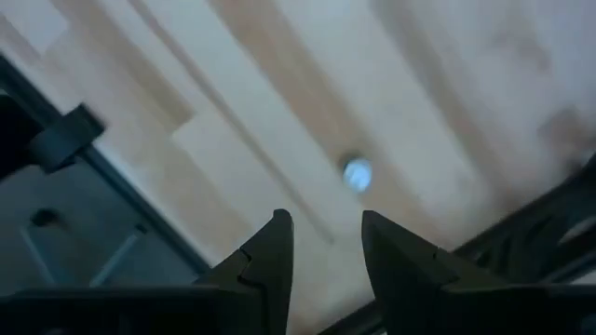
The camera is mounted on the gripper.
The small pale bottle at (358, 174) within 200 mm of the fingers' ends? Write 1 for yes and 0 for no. 1
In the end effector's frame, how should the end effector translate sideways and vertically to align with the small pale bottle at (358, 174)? right by 32 mm, down by 24 mm
